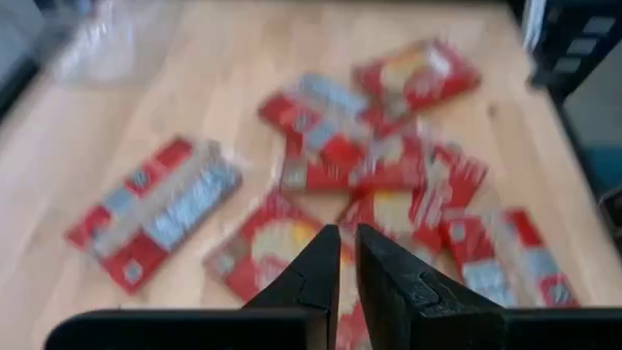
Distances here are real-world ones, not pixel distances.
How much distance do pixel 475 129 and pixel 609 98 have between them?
68.13 inches

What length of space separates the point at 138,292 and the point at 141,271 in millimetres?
21

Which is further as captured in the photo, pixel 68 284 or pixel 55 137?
pixel 55 137

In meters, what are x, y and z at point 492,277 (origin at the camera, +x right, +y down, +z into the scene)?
(0.169, 0.095, 0.304)

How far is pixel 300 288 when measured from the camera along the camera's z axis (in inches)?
2.46

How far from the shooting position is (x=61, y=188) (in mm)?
375

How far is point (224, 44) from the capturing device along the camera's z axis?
515mm

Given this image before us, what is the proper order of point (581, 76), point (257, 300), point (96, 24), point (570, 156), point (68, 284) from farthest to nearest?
point (581, 76) → point (96, 24) → point (570, 156) → point (68, 284) → point (257, 300)

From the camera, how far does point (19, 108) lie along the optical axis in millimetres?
439

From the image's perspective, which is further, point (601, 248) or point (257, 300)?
point (601, 248)

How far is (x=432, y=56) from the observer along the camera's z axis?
479 mm

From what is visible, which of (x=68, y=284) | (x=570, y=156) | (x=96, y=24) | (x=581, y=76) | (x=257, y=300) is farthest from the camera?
(x=581, y=76)

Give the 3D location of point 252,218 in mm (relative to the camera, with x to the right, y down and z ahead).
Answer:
(-60, 45, 345)

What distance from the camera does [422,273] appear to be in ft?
0.22

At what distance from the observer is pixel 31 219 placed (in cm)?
35.4

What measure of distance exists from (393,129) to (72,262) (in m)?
0.36

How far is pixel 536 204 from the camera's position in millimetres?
369

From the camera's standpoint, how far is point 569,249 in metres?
0.34

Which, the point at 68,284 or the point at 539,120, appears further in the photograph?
the point at 539,120

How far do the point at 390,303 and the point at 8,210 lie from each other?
1.464 feet

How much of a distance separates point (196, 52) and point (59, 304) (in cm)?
36.7

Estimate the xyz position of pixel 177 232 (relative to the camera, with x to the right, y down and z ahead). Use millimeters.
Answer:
(-133, 58, 335)

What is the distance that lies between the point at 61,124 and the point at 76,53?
141 mm
